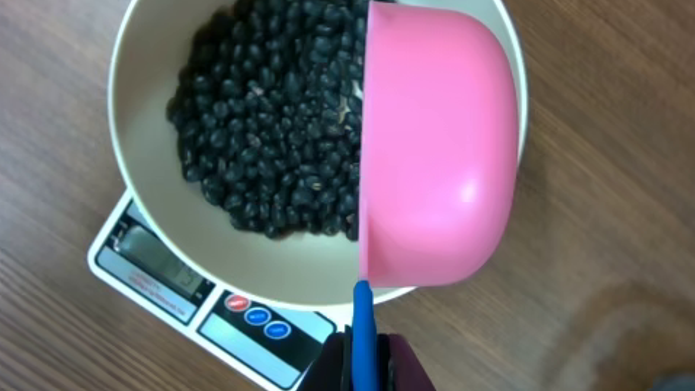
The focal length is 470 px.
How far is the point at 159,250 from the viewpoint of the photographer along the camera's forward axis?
0.921 feet

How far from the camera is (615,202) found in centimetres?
29.6

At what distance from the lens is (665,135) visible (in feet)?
0.956

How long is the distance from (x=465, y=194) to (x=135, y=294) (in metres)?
0.245

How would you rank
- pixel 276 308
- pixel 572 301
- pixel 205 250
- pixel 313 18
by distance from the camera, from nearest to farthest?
pixel 205 250 → pixel 313 18 → pixel 276 308 → pixel 572 301

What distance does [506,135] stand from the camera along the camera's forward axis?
0.107 m

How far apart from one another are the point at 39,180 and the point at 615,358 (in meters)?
0.387

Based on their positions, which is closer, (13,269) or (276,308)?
(276,308)

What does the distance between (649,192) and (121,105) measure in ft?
1.006

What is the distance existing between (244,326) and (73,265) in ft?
0.384

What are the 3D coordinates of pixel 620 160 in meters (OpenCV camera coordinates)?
(0.175, -0.022, 0.293)

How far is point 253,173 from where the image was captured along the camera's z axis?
237 millimetres

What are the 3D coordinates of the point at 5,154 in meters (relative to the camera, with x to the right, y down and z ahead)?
(-0.210, -0.025, 0.296)

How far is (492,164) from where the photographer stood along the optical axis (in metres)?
0.105

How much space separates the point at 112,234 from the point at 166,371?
97 mm

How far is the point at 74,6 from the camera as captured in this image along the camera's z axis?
0.939 ft

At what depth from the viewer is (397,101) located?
0.104 metres

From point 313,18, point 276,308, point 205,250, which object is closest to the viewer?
point 205,250

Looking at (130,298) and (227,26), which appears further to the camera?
(130,298)

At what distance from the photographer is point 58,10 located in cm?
28.7

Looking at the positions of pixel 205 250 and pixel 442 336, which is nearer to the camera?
pixel 205 250

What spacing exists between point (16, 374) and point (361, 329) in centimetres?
32.4

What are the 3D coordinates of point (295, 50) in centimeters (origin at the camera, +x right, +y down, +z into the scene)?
(-2.6, -7.4, 23.8)
